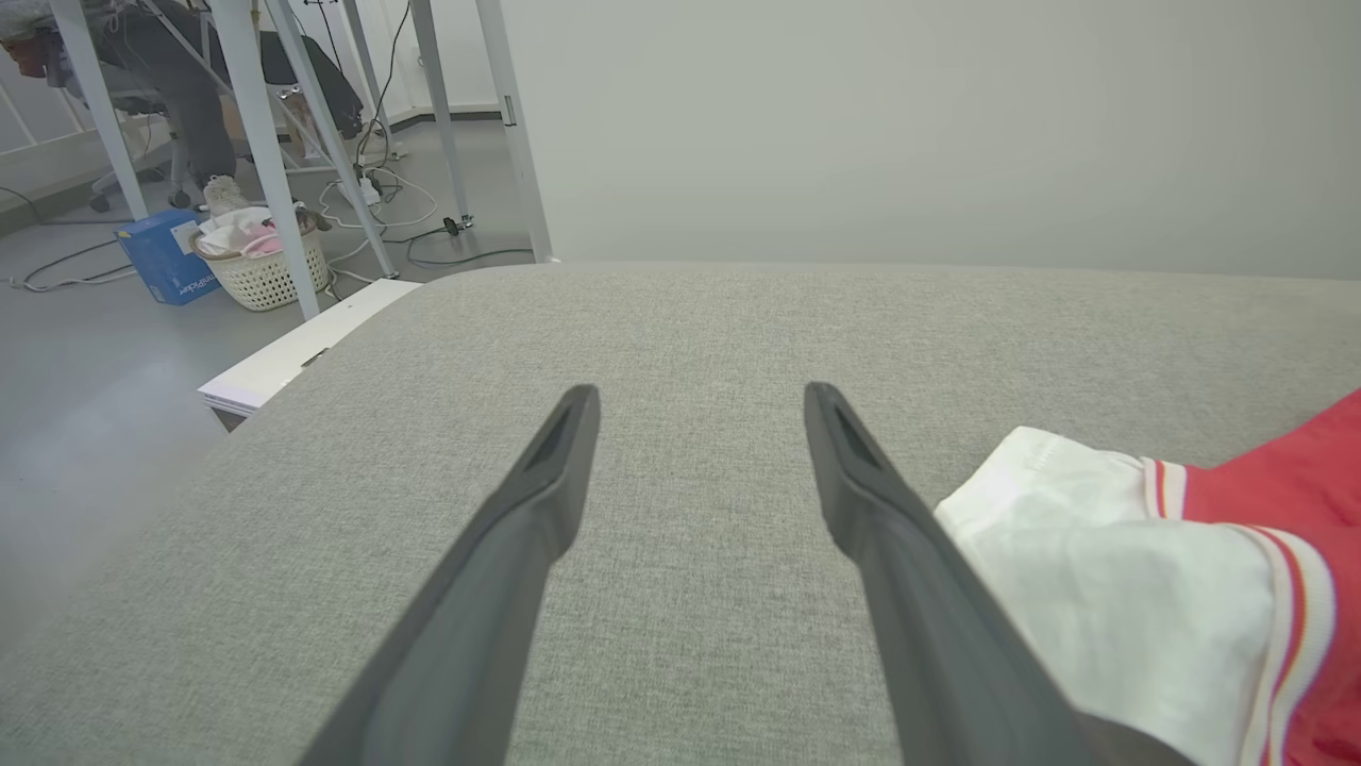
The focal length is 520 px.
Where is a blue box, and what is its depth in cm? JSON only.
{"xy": [172, 269], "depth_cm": 122.0}
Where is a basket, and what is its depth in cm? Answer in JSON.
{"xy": [257, 283], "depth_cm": 115.3}
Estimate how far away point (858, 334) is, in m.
0.321
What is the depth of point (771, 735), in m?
0.159
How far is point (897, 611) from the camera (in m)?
0.065
